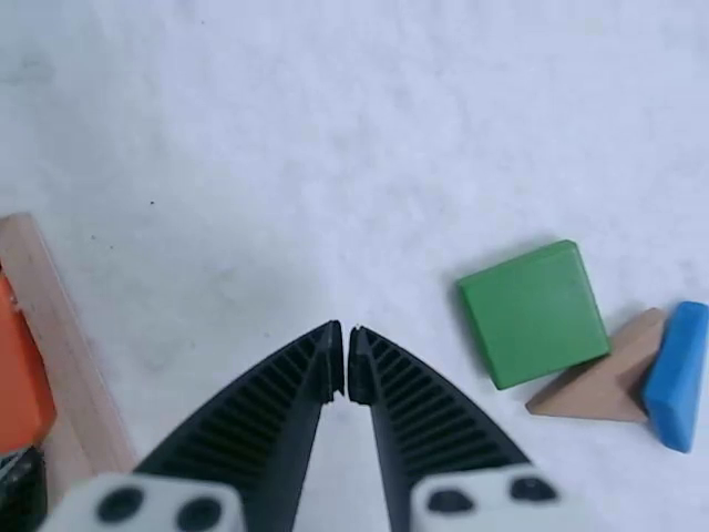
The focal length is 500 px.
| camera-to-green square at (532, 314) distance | 6.1 inches |
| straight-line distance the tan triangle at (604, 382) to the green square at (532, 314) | 1.3 inches |
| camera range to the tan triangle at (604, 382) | 6.3 inches |
